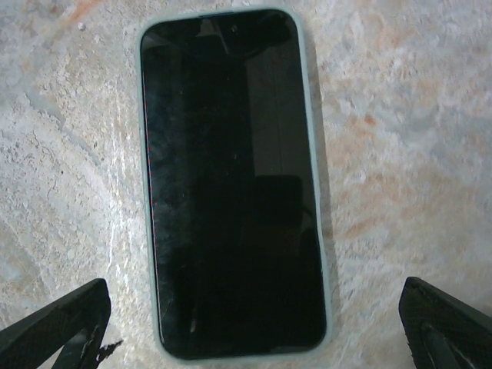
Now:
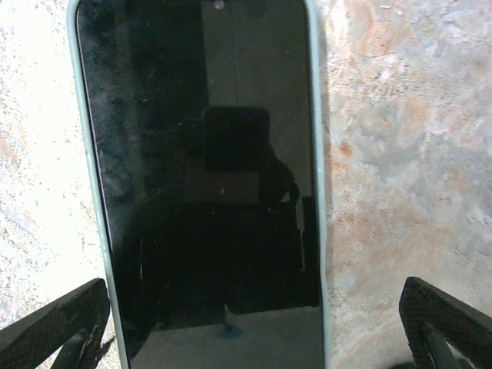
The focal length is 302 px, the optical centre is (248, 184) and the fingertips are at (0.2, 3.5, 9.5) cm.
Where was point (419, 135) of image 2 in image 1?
[433, 107]
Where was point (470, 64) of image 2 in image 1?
[470, 50]
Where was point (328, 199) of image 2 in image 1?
[358, 162]
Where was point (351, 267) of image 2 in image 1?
[384, 221]
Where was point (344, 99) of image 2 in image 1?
[365, 82]
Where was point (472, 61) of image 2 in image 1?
[472, 48]
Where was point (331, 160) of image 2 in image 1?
[358, 129]
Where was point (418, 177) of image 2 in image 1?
[437, 142]
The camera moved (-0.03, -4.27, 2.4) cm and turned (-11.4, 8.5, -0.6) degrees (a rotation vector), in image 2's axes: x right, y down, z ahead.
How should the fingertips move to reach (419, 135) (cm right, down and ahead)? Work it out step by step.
Same point in image 1: (433, 107)
Lens distortion: small
Without the rotation = (433, 107) rotated by (11.4, -8.5, 0.6) degrees = (387, 49)
Parallax in y = 49 - 135 = -86 px
Pixels from centre = 49 - 184 = -135 px
Depth = (focal length * move down - pixels from centre * move ahead) / parallax = (302 * (-4.27) - (-135) * 2.4) / (-86) = (-1289.54 - (-324)) / (-86) = -965.54 / (-86) = 11.2 cm
Right of the camera = (x - centre x) * depth / focal length = (419 - 248) * 11.2 / 302 = 6.3 cm
Down from the camera = (y - centre y) * depth / focal length = (135 - 184) * 11.2 / 302 = -1.8 cm
From the fingertips = (right, down, depth) - fingertips = (6.3, -1.8, 11.2) - (0.2, 3.5, 9.5) = (6.1, -5.3, 1.7) cm
Between the fingers? no
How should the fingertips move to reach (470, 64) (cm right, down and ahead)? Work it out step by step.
Same point in image 1: (470, 50)
Lens distortion: small
Without the rotation = (470, 50) rotated by (11.4, -8.5, 0.6) degrees = (429, -10)
Parallax in y = -10 - 64 = -74 px
Pixels from centre = -10 - 184 = -194 px
Depth = (focal length * move down - pixels from centre * move ahead) / parallax = (302 * (-4.27) - (-194) * 2.4) / (-74) = (-1289.54 - (-465.6)) / (-74) = -823.94 / (-74) = 11.1 cm
Right of the camera ~ 8.3 cm
Down from the camera ~ -4.5 cm
From the fingertips = (right, down, depth) - fingertips = (8.3, -4.5, 11.1) - (0.2, 3.5, 9.5) = (8.1, -8.0, 1.6) cm
Between the fingers? no
